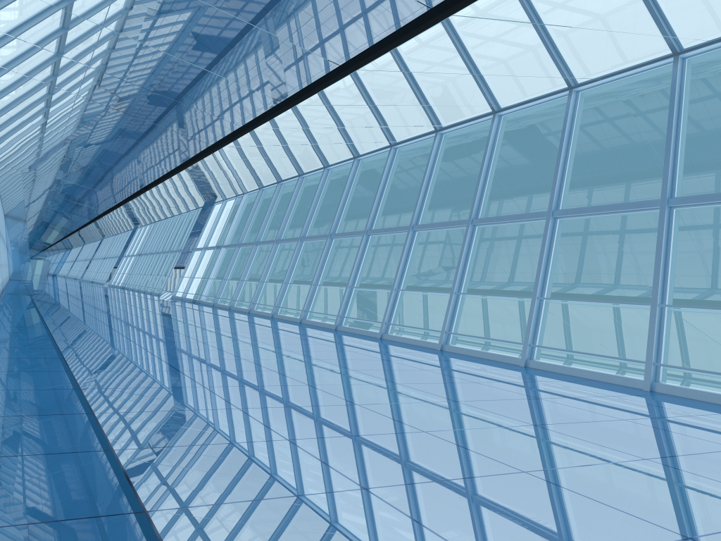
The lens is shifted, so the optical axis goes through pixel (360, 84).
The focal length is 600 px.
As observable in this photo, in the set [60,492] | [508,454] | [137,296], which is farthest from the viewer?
[137,296]

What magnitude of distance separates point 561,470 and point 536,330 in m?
5.74

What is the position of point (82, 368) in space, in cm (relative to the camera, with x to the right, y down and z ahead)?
(-271, 276, 580)

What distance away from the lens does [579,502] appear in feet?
9.30

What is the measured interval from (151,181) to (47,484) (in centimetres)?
1603

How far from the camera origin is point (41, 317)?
38.3ft

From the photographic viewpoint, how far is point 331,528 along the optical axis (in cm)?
234

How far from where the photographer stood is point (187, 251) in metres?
25.1

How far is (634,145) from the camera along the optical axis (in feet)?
186

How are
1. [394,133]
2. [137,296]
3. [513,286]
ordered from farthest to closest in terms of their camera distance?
[513,286], [137,296], [394,133]

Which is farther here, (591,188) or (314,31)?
(591,188)

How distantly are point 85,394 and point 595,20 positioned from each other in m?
6.07

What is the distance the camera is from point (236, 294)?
67.1 feet

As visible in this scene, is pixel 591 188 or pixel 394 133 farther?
pixel 591 188

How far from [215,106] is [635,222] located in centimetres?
5344

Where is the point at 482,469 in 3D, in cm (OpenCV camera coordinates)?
(67, 211, 328)

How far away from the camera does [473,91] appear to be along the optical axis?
32.3 feet

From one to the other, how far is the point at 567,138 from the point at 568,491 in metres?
7.63

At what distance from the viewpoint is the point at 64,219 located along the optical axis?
3569cm

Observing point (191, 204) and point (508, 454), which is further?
point (191, 204)

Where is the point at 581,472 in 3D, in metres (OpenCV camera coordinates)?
(1.24, 2.18, 3.35)

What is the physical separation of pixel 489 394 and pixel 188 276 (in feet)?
67.4

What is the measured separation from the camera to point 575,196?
53.1 meters
